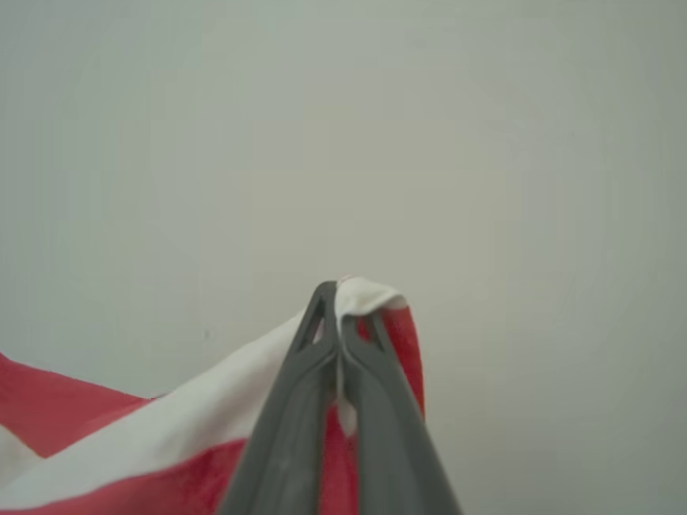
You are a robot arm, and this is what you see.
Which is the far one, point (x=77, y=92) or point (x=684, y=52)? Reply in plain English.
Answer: Point (x=77, y=92), by depth.
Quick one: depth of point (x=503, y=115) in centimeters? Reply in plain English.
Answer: Approximately 37.3 centimetres.
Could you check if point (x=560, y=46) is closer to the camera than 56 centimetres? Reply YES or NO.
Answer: YES
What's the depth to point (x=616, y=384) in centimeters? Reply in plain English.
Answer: Around 36.4 centimetres.
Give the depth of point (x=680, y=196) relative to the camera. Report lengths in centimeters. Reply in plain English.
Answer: That's 34.2 centimetres.
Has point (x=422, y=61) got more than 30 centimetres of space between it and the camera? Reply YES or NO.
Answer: YES
